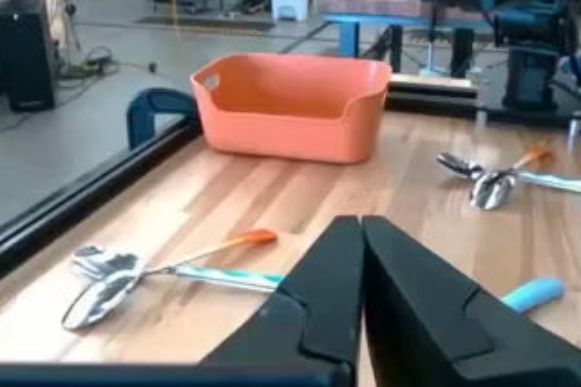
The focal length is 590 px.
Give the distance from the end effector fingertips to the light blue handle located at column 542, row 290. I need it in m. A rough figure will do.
My estimate: 0.32 metres.
